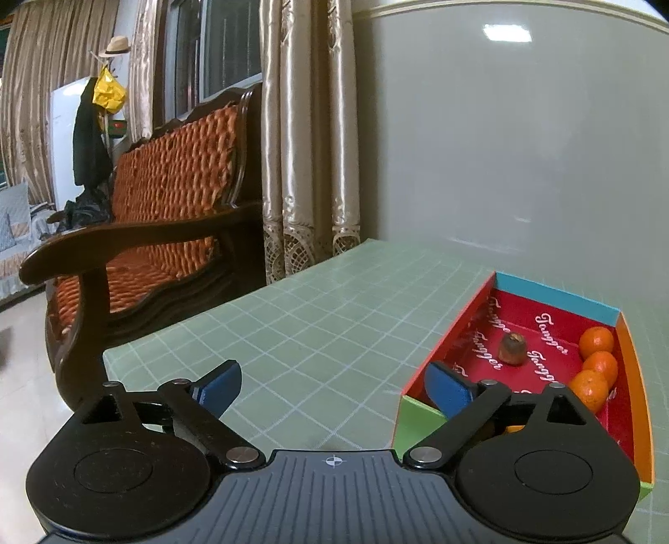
What is the distance between the camera and the point at (359,446)?
Answer:
about 19.4 centimeters
From the camera's point of view, which is nearer: the point at (129,206) or the point at (286,169)?
Answer:
the point at (286,169)
What depth would a depth sensor at the camera report for the point at (191,347)?
Answer:
about 29.2 centimeters
From the camera, how far is the point at (424,218)?
Answer:
about 62.0 centimeters
distance camera the point at (163,103)
Answer:
about 139.1 centimeters
Estimate the distance between the camera and the point at (123,326).
Answer:
about 54.2 centimeters
